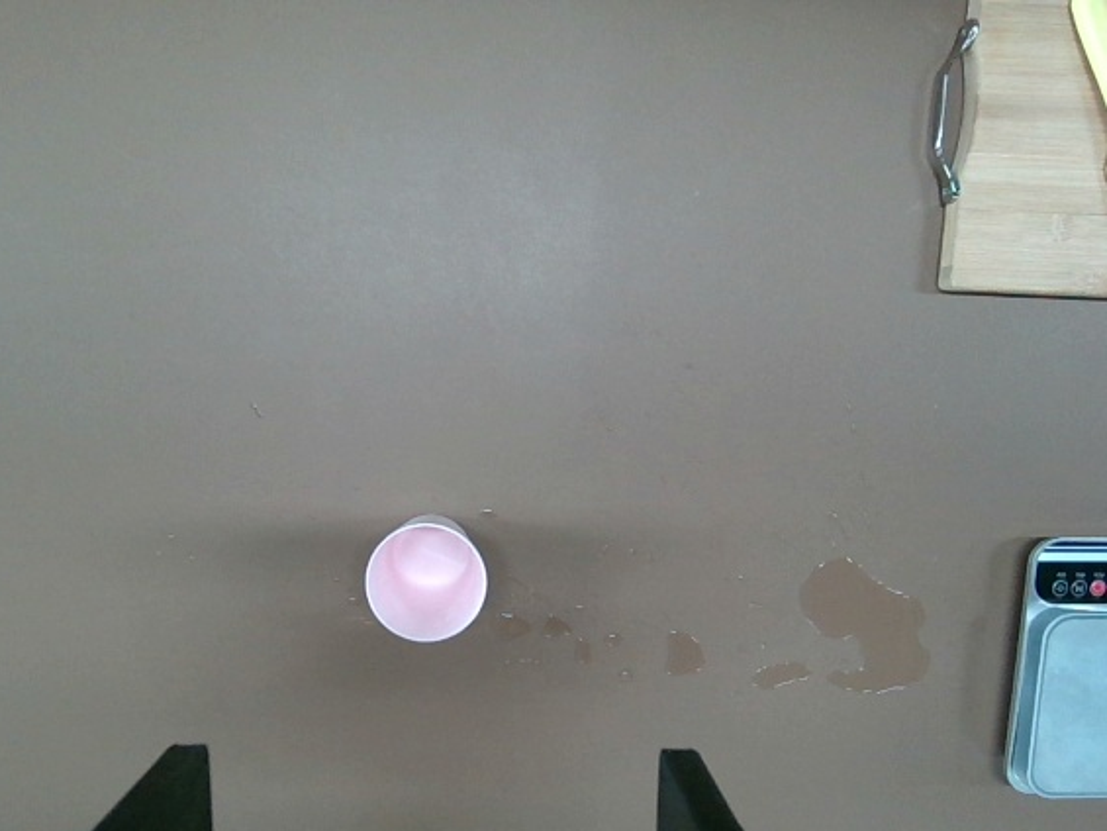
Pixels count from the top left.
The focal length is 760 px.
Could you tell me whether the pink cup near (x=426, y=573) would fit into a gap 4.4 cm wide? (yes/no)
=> no
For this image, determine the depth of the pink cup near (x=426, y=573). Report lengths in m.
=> 0.55 m
